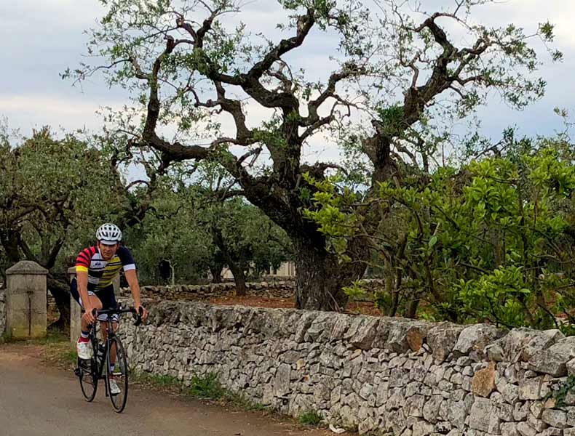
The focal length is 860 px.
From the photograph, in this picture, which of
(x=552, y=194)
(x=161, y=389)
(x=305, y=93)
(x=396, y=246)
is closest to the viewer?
(x=552, y=194)

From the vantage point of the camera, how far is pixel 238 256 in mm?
39969

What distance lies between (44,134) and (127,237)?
1246 centimetres

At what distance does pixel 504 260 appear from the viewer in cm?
991

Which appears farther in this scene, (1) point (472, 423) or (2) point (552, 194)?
(2) point (552, 194)

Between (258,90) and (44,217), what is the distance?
8.20 meters

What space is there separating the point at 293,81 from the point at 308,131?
100cm

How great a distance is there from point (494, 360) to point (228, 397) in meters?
5.10

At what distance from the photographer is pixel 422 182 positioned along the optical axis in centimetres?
1245

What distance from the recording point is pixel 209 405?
37.5ft

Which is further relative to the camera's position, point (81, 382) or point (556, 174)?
point (81, 382)

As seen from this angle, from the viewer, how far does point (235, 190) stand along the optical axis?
53.9ft

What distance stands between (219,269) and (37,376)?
3165cm

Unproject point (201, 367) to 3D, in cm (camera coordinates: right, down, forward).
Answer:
(-125, 218, 1257)

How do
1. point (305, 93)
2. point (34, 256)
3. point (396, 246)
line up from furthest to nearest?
point (34, 256) → point (305, 93) → point (396, 246)

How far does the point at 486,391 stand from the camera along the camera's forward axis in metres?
7.43

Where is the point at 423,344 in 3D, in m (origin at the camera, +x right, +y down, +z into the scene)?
(1.34, 1.24, 8.48)

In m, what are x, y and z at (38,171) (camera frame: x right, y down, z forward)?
(-5.31, -0.99, 18.44)

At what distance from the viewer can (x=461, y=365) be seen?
7828 mm

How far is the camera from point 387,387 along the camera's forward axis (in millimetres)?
8820

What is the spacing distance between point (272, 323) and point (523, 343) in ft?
14.9

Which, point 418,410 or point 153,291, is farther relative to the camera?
point 153,291

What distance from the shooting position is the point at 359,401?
9.23 m
